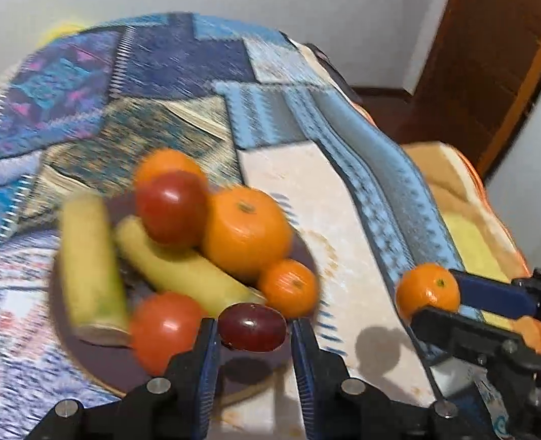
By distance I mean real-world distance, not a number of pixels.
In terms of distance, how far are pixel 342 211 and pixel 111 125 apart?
284mm

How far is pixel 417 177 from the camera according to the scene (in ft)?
0.96

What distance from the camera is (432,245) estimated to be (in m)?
0.26

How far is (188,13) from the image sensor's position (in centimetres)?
54.0

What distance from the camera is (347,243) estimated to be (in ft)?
0.85

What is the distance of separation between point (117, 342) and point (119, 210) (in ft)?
0.38

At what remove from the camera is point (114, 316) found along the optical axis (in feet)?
0.48

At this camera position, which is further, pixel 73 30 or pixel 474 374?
pixel 73 30

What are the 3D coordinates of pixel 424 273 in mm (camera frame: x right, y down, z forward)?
(73, 24, 133)

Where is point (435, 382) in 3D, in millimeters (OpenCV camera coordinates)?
(123, 116, 182)

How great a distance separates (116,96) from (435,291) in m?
0.41

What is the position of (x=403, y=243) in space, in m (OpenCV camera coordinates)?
(0.118, 0.018, 0.257)

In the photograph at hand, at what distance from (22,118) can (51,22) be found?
937 millimetres

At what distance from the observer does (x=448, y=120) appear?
1.74 meters

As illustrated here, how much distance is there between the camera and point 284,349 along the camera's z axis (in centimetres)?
17.8

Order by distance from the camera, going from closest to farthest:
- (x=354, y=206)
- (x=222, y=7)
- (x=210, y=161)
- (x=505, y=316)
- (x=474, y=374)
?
(x=505, y=316) → (x=474, y=374) → (x=354, y=206) → (x=210, y=161) → (x=222, y=7)

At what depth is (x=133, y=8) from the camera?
37.49 inches

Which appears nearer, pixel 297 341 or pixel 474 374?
pixel 297 341

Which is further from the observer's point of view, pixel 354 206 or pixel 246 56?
pixel 246 56

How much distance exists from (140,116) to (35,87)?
0.708ft

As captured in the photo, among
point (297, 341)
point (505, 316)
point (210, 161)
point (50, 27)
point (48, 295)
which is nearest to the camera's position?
point (297, 341)

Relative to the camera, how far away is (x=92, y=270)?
158mm

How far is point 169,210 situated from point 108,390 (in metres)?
0.10
